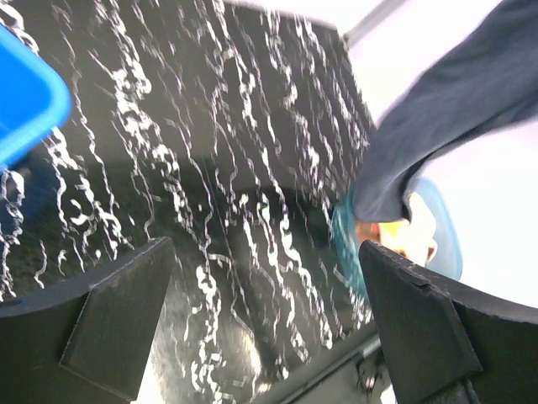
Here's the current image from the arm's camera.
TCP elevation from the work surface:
33.1 centimetres.
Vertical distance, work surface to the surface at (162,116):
0.0 centimetres.
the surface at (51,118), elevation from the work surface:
12.8 centimetres.
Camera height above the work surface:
45.4 centimetres.
